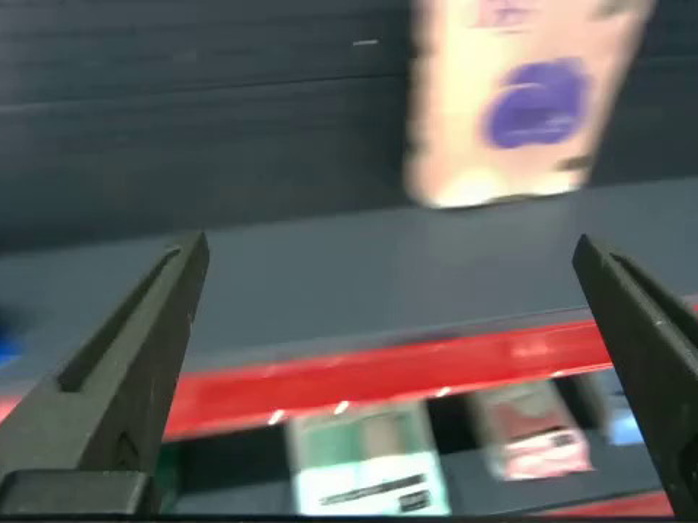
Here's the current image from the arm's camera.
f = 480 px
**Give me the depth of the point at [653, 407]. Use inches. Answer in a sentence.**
The z-distance from the camera to the point at [653, 407] is 3.7 inches.

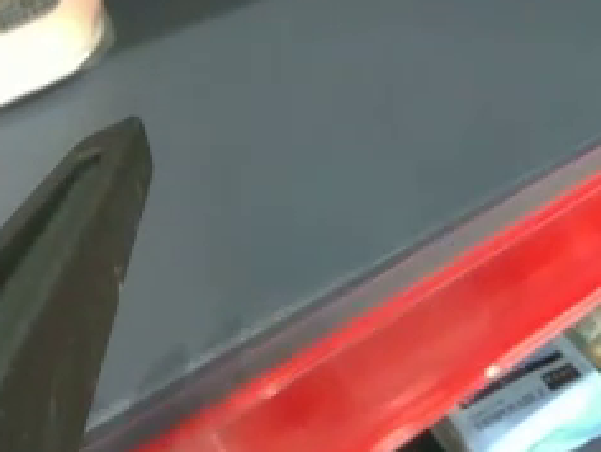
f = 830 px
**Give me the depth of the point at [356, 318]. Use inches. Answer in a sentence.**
The z-distance from the camera to the point at [356, 318] is 8.8 inches.

